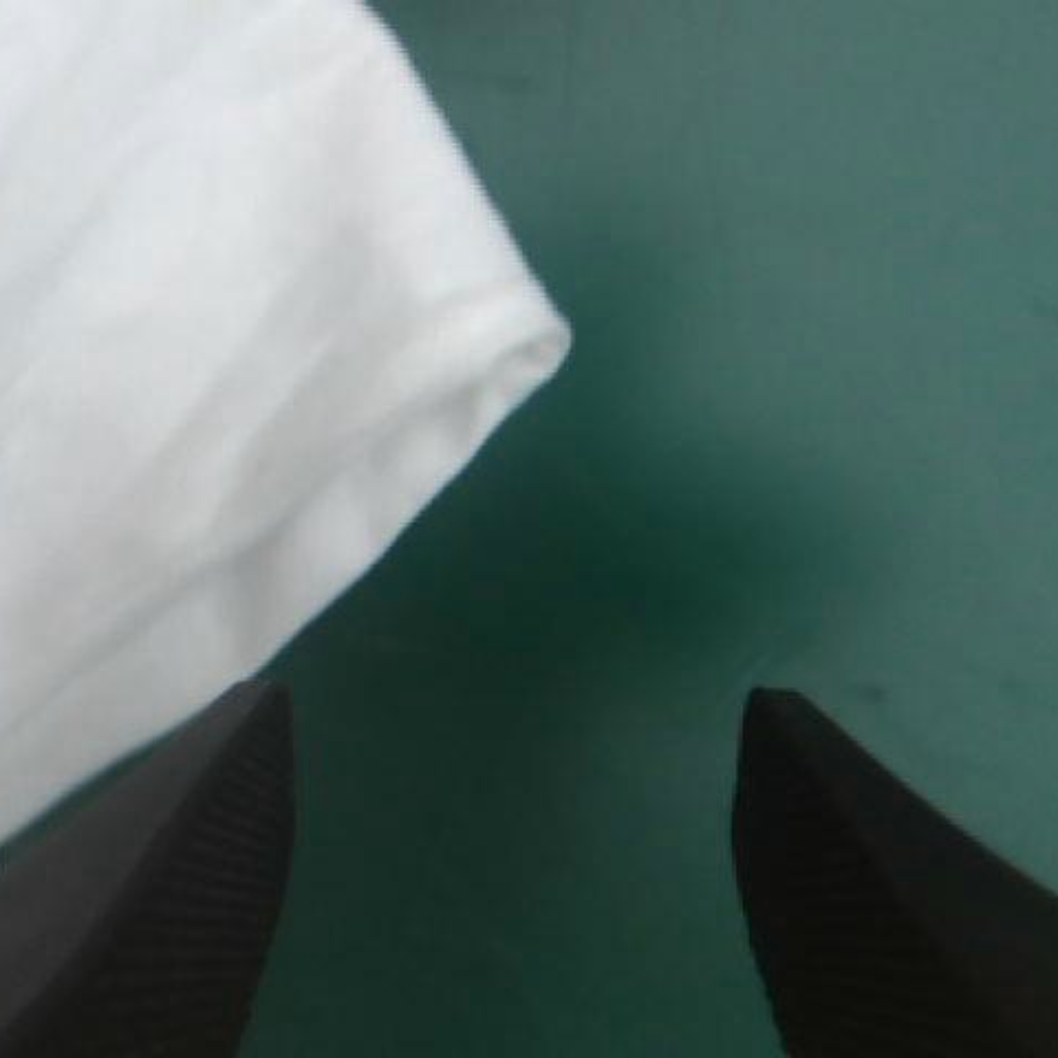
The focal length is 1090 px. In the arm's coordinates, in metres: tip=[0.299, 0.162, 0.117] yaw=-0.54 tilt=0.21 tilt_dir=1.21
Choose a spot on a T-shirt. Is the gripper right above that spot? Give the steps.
T-shirt: pixel (131, 439)
Going straight down, the gripper lands at: (520, 666)
Gap right in the image ≈ -0.053 m
Gap up in the image ≈ 0.032 m
Image right, in the arm's axes = (cos(yaw), sin(yaw)) = (cos(-0.54), sin(-0.54)) = (0.858, -0.514)
Image up, in the arm's axes = (-sin(yaw), cos(yaw)) = (0.514, 0.858)
Move = gap right × image right + gap up × image up = -0.053 × (0.858, -0.514) + 0.032 × (0.514, 0.858) = (-0.029, 0.055) m
Goal = tip + move = (0.299, 0.162) + (-0.029, 0.055) = (0.270, 0.217) m
Distance to move = √((-0.029)² + 0.055²) = 0.062 m
Lined up (within 0.02 m)? 0.062 ≥ 0.02, so no
